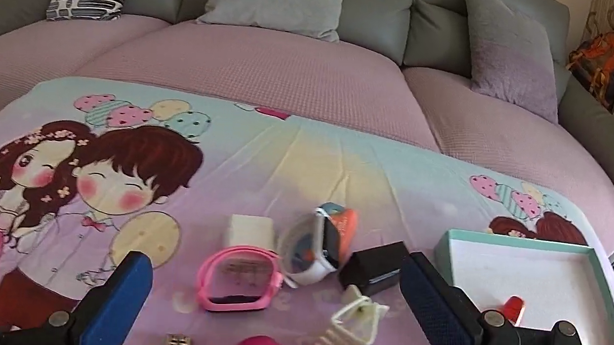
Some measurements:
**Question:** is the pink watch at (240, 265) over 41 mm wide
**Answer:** Yes.

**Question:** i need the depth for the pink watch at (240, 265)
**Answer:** 23.0 cm.

